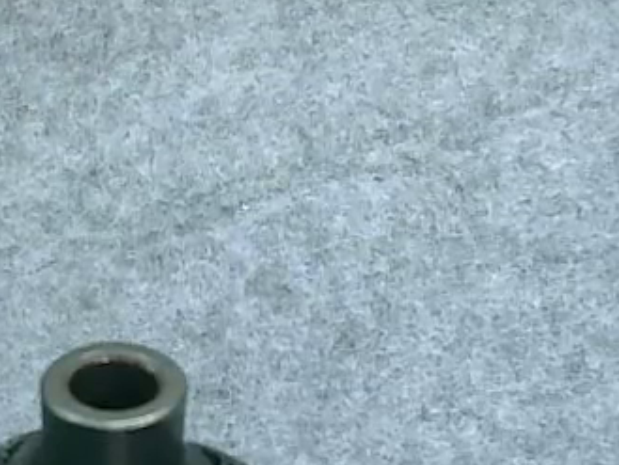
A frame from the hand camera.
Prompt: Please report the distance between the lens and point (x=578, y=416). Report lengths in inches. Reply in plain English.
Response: In camera coordinates, point (x=578, y=416) has a depth of 7.3 in.

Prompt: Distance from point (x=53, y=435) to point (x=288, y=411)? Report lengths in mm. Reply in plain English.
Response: The segment joining point (x=288, y=411) and point (x=53, y=435) has a length of 89 mm.

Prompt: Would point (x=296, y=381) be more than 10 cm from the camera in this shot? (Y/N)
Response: Y

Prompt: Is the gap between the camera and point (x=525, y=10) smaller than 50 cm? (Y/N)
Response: Y

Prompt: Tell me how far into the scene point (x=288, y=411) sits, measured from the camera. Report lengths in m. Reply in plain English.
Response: The distance from the camera to point (x=288, y=411) is 0.185 m.

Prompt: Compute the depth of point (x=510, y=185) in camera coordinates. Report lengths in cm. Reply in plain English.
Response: Point (x=510, y=185) appears at a camera distance of 21.2 cm.

